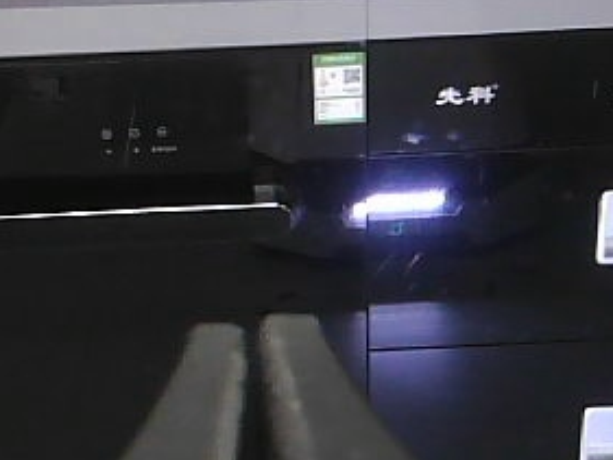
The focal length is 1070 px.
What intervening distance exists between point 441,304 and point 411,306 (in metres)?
0.029

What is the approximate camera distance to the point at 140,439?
9.0cm

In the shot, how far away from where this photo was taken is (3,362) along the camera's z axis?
101.8 centimetres

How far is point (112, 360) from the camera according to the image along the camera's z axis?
103.0 centimetres

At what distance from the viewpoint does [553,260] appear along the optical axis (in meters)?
1.020

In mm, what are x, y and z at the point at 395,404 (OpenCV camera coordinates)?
(86, 169, 1084)

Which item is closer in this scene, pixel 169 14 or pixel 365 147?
pixel 169 14

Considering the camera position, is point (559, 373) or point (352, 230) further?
point (559, 373)

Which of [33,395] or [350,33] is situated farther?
[33,395]

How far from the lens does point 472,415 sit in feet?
3.603

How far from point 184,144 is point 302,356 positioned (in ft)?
2.765

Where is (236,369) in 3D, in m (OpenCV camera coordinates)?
(-0.007, 0.013, 0.104)

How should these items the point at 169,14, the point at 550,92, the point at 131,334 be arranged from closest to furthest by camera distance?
the point at 169,14, the point at 550,92, the point at 131,334

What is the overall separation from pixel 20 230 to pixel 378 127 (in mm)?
326

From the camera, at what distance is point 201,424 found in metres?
0.094

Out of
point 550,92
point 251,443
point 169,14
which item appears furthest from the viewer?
point 550,92

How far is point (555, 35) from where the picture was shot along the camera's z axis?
915 millimetres

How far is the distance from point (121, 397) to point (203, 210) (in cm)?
22.7

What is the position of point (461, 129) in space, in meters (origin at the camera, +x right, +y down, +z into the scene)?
(0.136, -0.088, 0.952)

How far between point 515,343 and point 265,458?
98.0 centimetres

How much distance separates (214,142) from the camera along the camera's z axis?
37.04 inches

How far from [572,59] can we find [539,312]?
25.3 cm

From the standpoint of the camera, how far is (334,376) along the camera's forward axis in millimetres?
102
